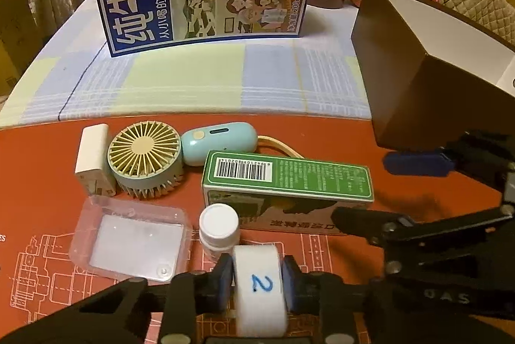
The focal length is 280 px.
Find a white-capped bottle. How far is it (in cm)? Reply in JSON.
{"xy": [218, 227], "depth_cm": 16.8}
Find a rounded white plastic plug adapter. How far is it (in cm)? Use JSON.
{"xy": [259, 290], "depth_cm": 12.9}
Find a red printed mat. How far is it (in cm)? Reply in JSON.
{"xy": [41, 217], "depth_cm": 20.3}
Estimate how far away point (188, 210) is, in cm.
22.4
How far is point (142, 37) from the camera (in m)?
0.309
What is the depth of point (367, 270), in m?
0.208
